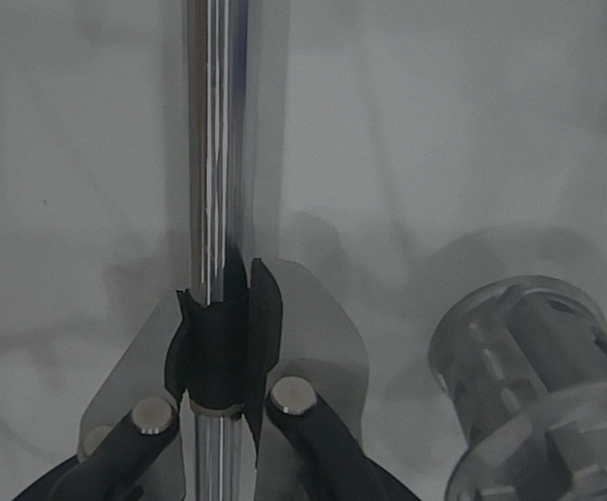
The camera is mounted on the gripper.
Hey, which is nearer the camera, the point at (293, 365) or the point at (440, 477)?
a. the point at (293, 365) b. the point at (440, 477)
a
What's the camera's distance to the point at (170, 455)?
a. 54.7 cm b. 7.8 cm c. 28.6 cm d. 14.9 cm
b
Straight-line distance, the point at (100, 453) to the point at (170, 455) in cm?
1.2 cm
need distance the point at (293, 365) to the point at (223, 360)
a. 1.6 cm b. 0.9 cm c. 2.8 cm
c
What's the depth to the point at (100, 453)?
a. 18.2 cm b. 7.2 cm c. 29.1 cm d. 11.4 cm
b
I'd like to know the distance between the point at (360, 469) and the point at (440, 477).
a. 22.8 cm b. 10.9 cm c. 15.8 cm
b
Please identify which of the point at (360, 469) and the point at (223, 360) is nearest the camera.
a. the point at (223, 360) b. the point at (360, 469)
b
